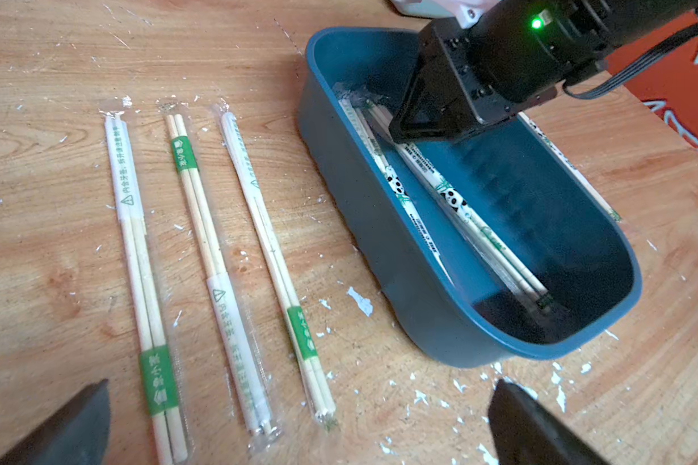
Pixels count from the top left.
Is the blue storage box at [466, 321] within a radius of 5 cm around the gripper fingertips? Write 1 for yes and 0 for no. 0
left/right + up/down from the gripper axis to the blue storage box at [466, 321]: right: 7.9 cm / down: 4.4 cm
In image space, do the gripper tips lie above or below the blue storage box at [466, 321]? below
